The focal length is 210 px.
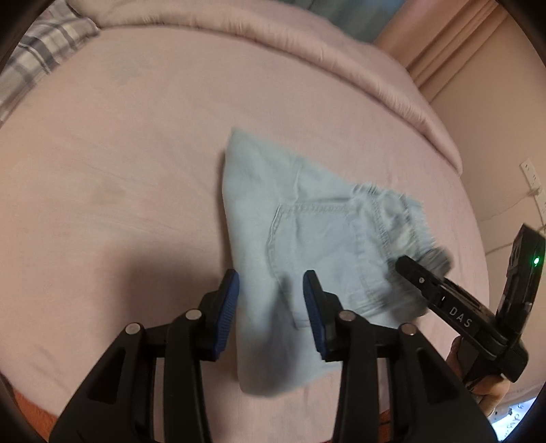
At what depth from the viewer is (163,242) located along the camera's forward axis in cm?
15.1

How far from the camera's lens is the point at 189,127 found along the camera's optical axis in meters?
0.198

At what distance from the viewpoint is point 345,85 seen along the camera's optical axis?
371 mm

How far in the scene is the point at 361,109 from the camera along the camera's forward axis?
1.184 feet

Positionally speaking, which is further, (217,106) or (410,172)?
(410,172)

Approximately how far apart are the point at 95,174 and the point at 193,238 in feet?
0.394

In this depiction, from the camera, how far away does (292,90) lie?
0.976 feet

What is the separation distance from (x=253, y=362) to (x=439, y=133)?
63.7 centimetres

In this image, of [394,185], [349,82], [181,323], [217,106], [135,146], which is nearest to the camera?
[181,323]

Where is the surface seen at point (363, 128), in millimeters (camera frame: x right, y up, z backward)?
(169, 177, -332)

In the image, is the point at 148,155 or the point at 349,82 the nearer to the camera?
the point at 148,155

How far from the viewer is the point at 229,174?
163mm

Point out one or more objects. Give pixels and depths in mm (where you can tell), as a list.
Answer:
- rolled pink duvet [307, 44]
- pink bed sheet [137, 170]: 161 mm
- outlet [532, 174]

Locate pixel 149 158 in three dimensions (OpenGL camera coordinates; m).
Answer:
(-0.118, 0.063, -0.169)

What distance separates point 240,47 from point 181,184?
354 millimetres

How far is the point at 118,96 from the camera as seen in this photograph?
0.177 meters

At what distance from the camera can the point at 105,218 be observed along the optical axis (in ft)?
0.450

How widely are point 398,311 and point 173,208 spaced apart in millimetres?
244
